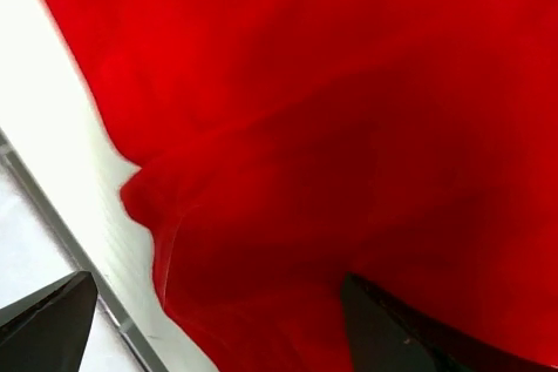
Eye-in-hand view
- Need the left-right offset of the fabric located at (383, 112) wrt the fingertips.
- The lateral shift required before the jaws line up with the fabric is 4.6 centimetres to the right.
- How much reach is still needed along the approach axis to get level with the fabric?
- Depth-wise, along the approach, the fabric lies in front of the fingers by 2.1 centimetres.
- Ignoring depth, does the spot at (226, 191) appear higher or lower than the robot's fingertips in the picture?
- The spot at (226, 191) is higher in the picture.
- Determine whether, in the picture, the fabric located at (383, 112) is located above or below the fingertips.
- In the picture, the fabric located at (383, 112) is above the fingertips.
